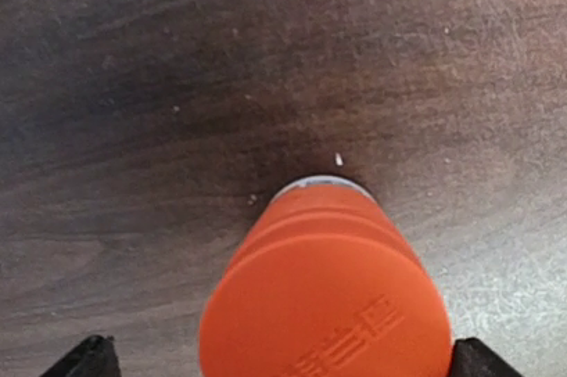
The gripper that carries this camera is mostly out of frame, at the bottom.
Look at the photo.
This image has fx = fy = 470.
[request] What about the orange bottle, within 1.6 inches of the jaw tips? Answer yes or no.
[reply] Yes.
